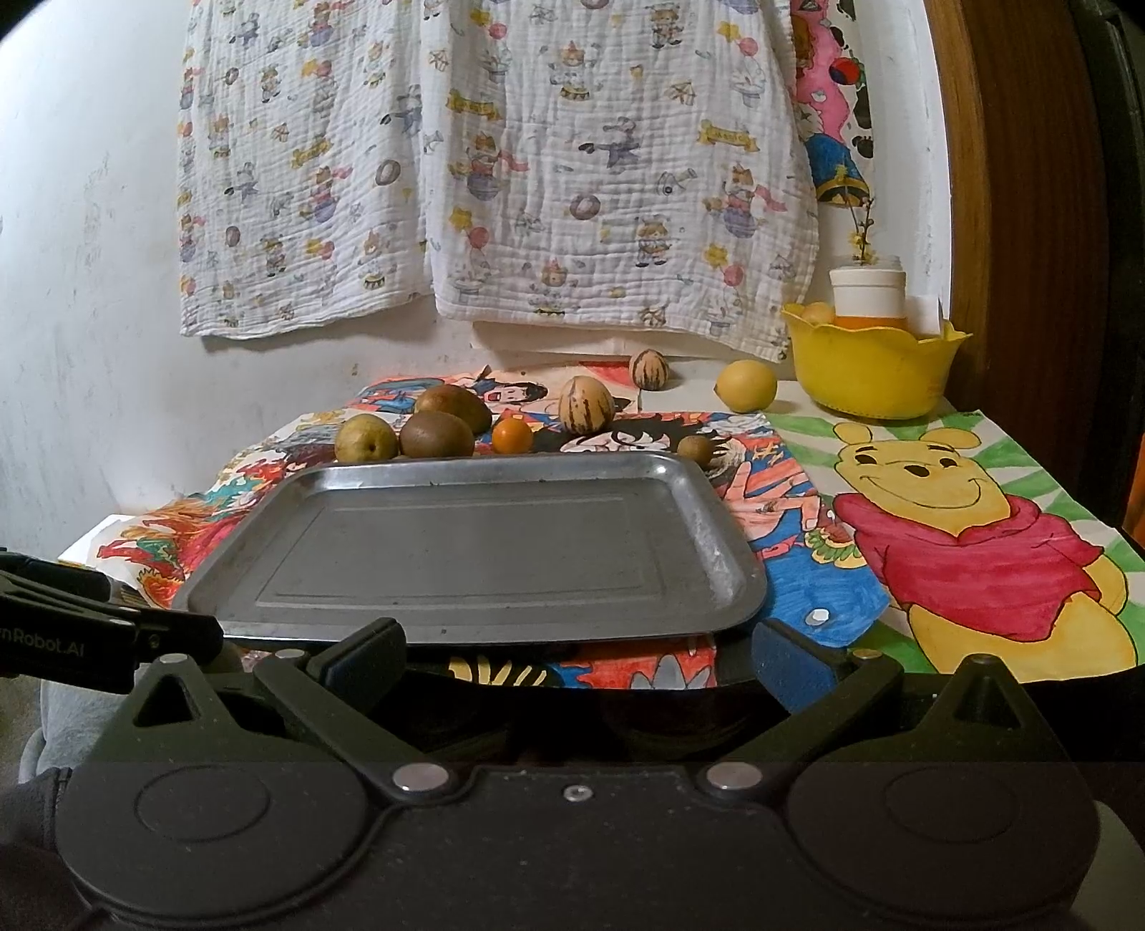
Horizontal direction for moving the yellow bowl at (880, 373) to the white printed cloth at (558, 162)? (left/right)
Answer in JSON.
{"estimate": "left"}
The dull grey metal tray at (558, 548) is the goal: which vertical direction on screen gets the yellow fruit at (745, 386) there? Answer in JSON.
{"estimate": "down"}
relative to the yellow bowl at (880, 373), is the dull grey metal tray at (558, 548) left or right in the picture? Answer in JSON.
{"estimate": "left"}
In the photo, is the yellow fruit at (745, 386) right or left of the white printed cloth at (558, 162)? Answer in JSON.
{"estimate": "right"}
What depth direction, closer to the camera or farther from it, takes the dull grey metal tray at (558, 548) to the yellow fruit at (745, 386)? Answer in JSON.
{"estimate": "farther"}
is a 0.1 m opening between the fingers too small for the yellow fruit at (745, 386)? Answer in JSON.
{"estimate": false}
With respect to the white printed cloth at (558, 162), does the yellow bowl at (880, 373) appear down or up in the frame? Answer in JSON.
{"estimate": "down"}
